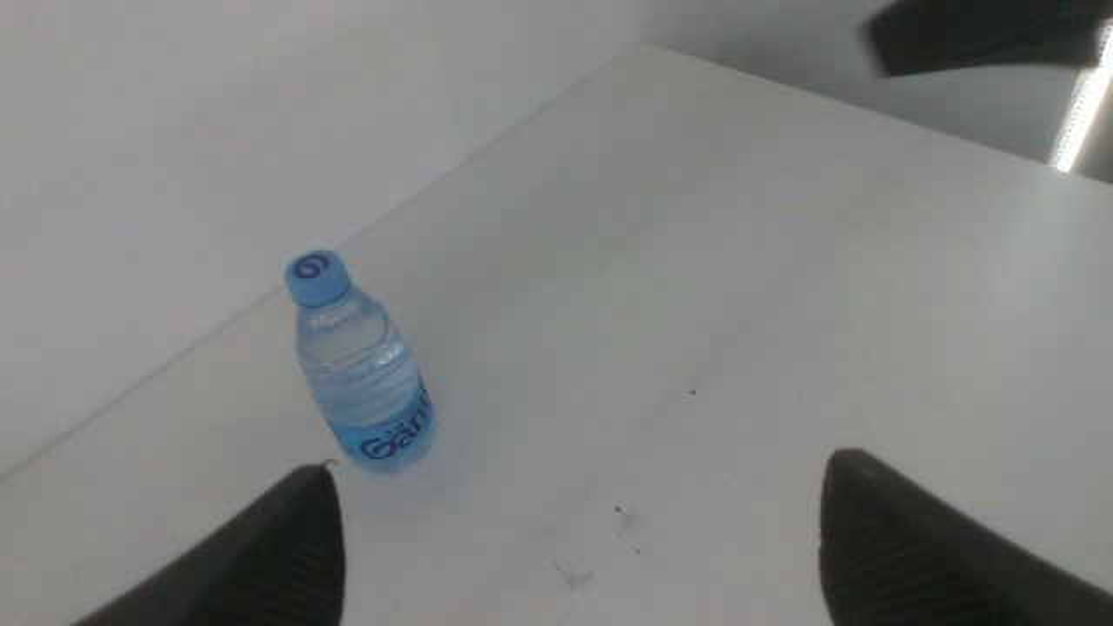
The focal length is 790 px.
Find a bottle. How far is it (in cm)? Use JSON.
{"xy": [360, 372], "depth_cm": 44.1}
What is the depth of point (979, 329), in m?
0.540
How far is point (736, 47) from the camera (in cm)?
100.6
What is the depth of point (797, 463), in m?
0.490
